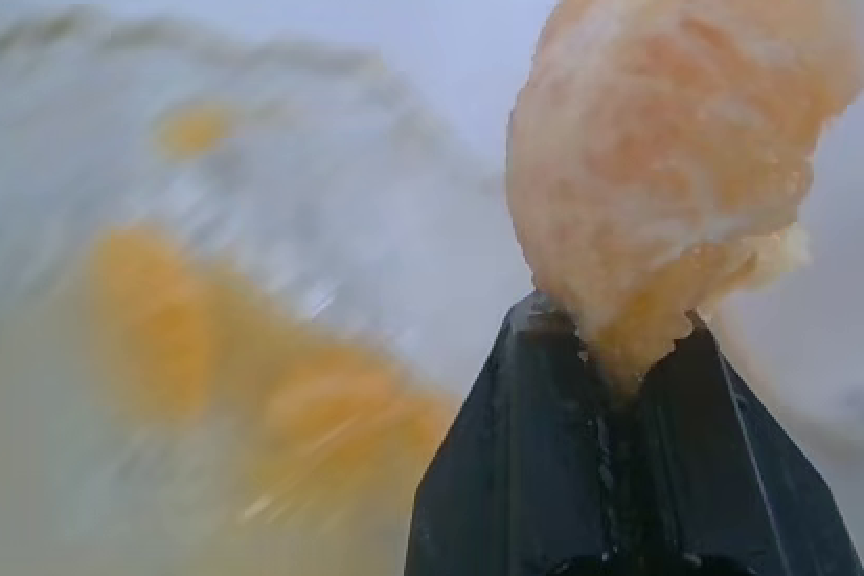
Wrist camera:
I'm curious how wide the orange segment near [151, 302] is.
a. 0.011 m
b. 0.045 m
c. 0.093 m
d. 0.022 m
d
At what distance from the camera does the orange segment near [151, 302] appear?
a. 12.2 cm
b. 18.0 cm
b
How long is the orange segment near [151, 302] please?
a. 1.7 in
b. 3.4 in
a
